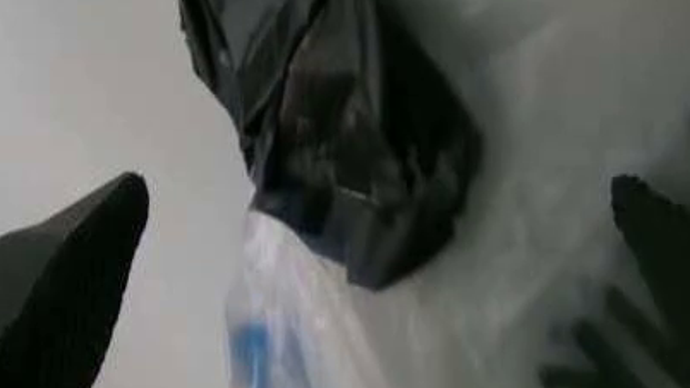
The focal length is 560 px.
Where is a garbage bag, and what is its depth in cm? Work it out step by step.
Location: (361, 143)
Edges: (235, 125), (403, 28)
Span in the image = sqrt((403 - 235)^2 + (125 - 28)^2) = 194 px
True span: about 6.1 cm
Depth = focal length * true span / span in the image = 560 * 6.1 / 194 = 17.6 cm
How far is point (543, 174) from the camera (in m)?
0.147
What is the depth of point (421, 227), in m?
0.165
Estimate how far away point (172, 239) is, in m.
0.282
